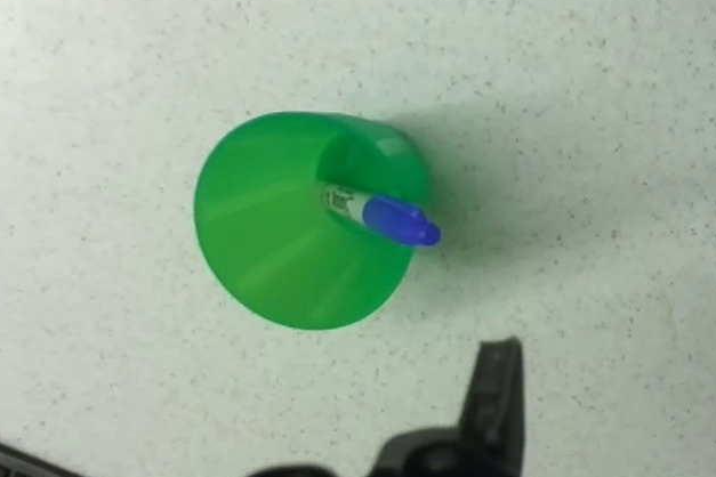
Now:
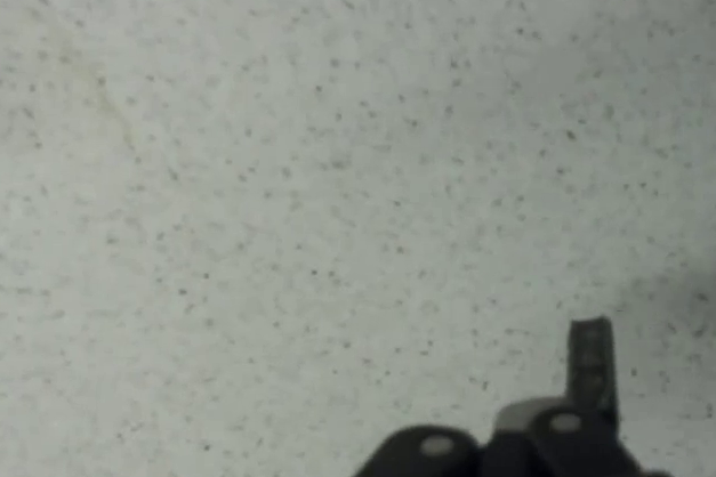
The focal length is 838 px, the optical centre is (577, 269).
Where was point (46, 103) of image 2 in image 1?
[641, 315]
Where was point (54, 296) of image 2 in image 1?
[604, 411]
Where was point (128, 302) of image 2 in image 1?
[642, 419]
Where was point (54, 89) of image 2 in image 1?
[647, 309]
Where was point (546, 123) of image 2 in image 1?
out of view
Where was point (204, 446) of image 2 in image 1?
out of view
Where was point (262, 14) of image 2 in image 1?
out of view
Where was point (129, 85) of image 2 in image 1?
[684, 310]
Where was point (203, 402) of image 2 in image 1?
out of view
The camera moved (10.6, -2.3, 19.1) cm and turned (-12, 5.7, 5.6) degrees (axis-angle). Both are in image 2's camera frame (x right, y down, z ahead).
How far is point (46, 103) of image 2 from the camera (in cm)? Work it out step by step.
Match in image 1: (641, 315)
Lens distortion: small
Without the rotation = (641, 315) rotated by (12, -5.7, -5.6) degrees = (553, 136)
Parallax in x = 553 - 46 = 507 px
Pixels from centre = 553 - 577 = -24 px
Depth = (focal length * move right - pixels from centre * move ahead) / parallax = (838 * 10.6 - (-24) * 19.1) / 507 = (8882.8 - (-458.4)) / 507 = 9341.2 / 507 = 18.4 cm
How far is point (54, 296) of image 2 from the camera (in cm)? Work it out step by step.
Match in image 1: (604, 411)
Lens distortion: small
Without the rotation = (604, 411) rotated by (12, -5.7, -5.6) degrees = (526, 235)
Parallax in x = 526 - 54 = 472 px
Pixels from centre = 526 - 577 = -51 px
Depth = (focal length * move right - pixels from centre * move ahead) / parallax = (838 * 10.6 - (-51) * 19.1) / 472 = (8882.8 - (-974.1)) / 472 = 9856.9 / 472 = 20.9 cm
